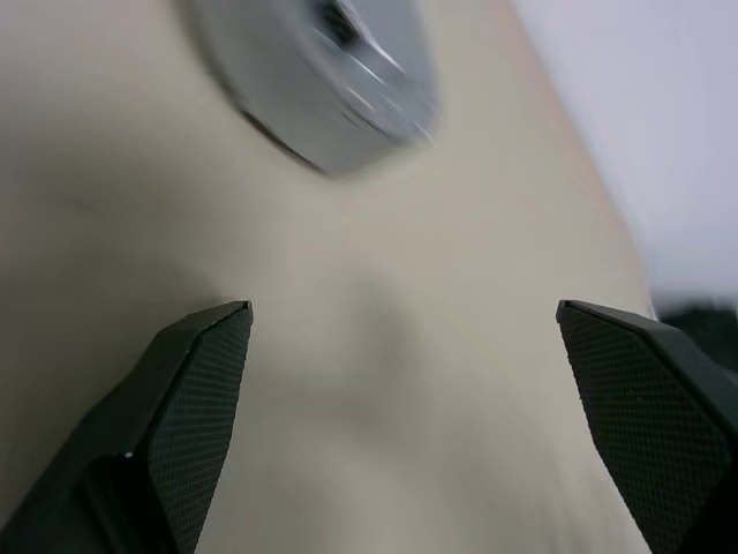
Input: Looking at this photo, would you say the surface at (574, 361) is nearer to the camera than the surface at (300, 146)? True or false?
Output: true
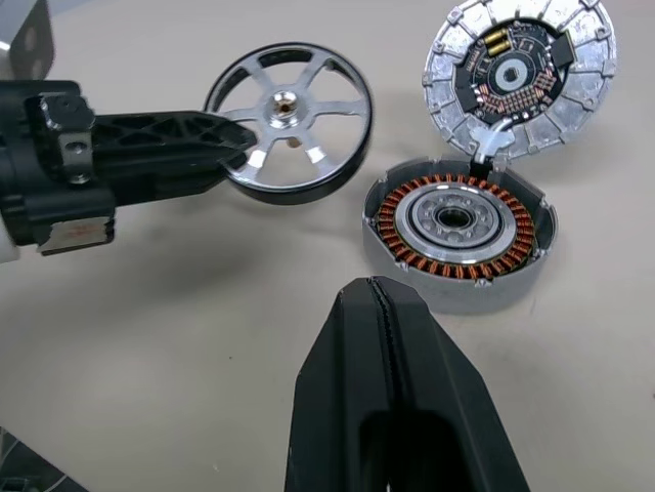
Input: Looking at this photo, would you say the surface at (364, 356) is nearer to the camera than the lid at (520, 76)? True or false?
Output: true
